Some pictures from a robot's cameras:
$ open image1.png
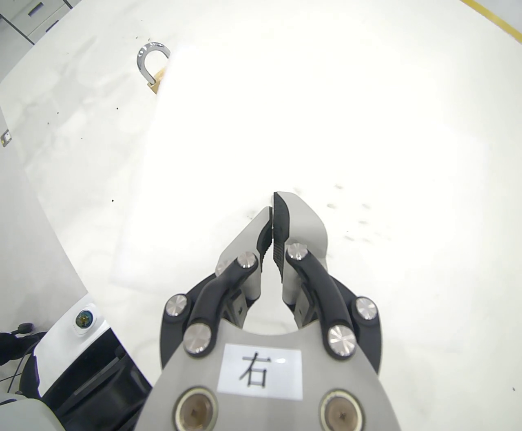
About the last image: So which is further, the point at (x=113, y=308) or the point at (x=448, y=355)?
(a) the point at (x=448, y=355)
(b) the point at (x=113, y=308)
(b)
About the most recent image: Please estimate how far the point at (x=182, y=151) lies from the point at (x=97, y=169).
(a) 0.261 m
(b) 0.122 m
(b)
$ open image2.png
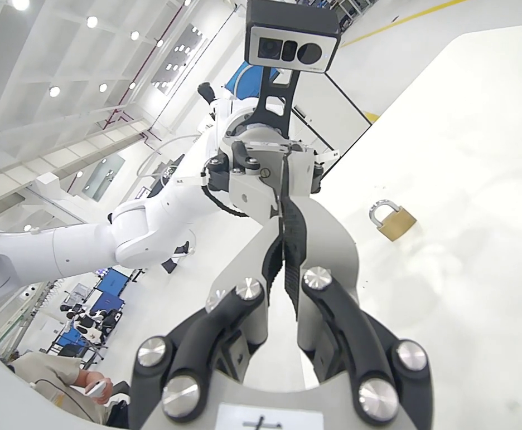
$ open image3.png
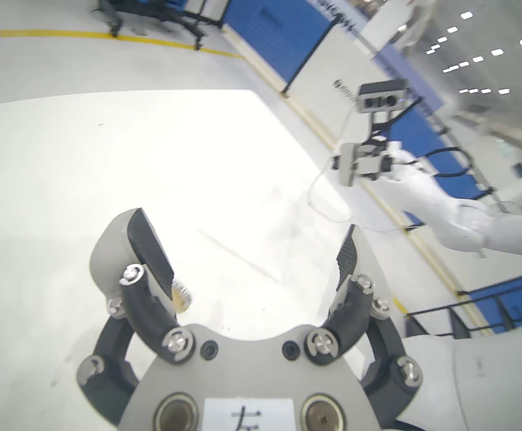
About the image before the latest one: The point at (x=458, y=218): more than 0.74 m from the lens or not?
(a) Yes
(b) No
(b)
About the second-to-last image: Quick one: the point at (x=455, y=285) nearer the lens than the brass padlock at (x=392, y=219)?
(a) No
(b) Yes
(b)
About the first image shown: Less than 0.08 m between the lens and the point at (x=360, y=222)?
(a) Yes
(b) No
(b)
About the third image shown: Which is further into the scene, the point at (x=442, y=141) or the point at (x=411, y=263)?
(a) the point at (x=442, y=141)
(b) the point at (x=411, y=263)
(b)
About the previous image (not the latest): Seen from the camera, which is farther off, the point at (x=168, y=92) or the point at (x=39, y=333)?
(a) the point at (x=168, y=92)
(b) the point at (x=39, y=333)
(a)
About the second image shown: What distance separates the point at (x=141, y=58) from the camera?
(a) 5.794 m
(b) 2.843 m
(a)
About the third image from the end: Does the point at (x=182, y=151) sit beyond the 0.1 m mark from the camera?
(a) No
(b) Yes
(b)
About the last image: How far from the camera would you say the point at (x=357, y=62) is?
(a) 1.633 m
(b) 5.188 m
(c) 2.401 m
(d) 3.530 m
(c)
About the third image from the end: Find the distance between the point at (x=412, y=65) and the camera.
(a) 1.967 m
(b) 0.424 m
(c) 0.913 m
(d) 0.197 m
(d)
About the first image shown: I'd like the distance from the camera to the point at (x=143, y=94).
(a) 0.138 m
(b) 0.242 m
(b)
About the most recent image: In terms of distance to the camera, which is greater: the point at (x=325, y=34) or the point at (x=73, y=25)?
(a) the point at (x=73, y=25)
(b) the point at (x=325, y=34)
(b)
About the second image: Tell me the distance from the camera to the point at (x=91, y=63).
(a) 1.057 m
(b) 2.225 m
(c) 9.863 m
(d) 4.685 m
(d)
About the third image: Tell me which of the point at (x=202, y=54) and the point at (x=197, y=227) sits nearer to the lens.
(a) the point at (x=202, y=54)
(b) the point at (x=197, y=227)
(b)
